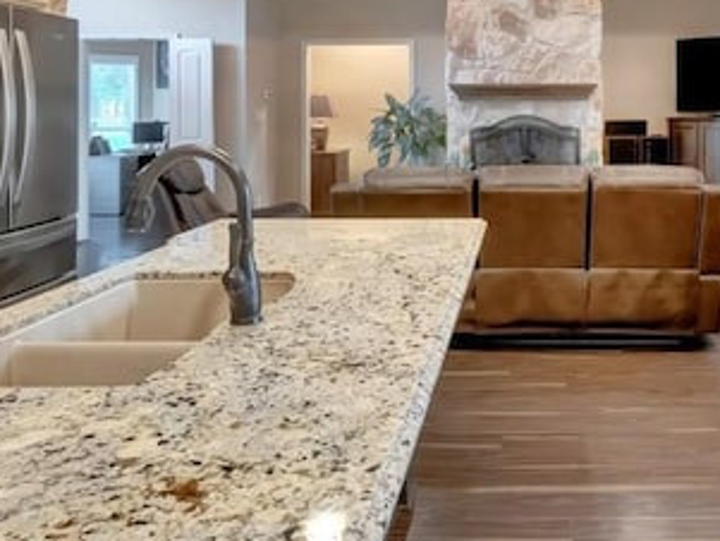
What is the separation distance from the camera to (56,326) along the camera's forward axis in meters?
1.89

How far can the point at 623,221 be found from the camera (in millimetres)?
4563

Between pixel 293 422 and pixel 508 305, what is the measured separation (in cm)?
380

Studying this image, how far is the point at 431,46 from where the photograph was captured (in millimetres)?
9070

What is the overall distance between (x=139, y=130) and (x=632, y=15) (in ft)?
19.2

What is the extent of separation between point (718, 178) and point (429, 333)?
801 cm

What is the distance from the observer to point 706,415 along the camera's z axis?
11.6 ft

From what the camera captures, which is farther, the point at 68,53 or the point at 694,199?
the point at 694,199

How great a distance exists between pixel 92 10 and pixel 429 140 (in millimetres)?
3674

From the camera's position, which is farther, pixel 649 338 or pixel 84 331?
pixel 649 338

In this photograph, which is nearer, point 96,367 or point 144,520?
point 144,520

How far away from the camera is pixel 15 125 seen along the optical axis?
336 centimetres

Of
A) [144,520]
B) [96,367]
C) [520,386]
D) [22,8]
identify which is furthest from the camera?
[520,386]

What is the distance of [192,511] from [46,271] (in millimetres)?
3012

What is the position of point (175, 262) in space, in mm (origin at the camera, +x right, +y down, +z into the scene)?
(-460, -29, 2309)

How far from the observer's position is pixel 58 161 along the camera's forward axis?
3.69 meters

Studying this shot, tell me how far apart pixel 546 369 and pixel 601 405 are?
625 millimetres

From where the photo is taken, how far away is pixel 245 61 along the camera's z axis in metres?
8.45

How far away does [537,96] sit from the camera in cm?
834

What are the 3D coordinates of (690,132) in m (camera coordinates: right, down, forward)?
(3.58, -1.48, 8.62)

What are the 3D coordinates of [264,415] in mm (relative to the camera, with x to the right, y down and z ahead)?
(-114, 180, 1132)

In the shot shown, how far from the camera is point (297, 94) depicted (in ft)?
31.0

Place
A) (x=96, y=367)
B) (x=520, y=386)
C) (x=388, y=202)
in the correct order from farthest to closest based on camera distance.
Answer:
1. (x=388, y=202)
2. (x=520, y=386)
3. (x=96, y=367)
